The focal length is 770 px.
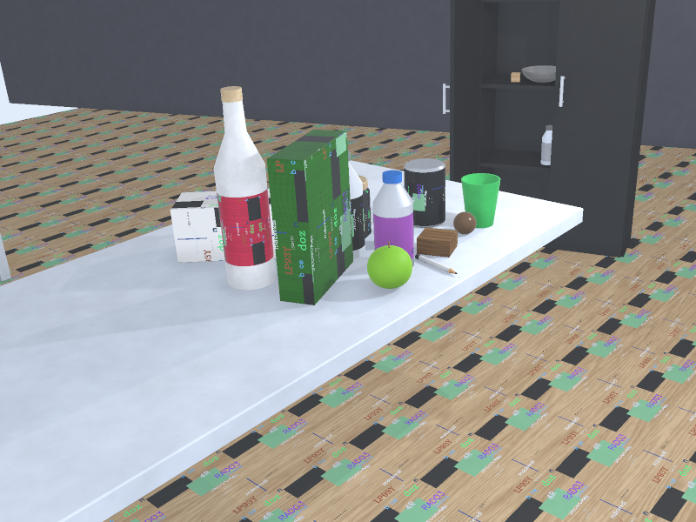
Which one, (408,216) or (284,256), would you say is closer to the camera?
(284,256)

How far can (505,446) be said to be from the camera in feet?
5.92

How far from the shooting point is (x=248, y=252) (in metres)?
1.16

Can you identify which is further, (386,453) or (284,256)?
(386,453)

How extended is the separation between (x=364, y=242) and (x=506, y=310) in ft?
4.11

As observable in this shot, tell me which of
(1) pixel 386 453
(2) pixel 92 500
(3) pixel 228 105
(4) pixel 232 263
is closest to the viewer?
(2) pixel 92 500

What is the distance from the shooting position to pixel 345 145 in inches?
46.21

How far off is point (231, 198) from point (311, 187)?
132mm

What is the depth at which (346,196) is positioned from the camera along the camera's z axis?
3.934 feet

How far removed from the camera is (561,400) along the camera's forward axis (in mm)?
1963

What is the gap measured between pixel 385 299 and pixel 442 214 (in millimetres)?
313

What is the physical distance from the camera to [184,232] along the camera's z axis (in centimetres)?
126.9

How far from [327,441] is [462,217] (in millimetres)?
778

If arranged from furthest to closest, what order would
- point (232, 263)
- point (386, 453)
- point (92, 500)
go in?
point (386, 453), point (232, 263), point (92, 500)

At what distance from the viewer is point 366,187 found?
1.32 m

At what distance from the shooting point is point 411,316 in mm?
1092

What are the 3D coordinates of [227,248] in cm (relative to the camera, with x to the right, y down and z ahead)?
(-18.3, -1.9, 116.5)

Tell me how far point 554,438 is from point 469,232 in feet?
2.41

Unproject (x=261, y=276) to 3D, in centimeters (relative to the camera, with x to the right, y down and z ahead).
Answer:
(-13.3, 2.3, 117.7)

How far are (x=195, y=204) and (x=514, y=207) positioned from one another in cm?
59.8

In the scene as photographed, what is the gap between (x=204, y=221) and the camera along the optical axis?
1.26 m

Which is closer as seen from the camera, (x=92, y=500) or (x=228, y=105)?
(x=92, y=500)

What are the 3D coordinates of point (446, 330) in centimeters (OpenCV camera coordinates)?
(30.0, 21.0, 233.0)
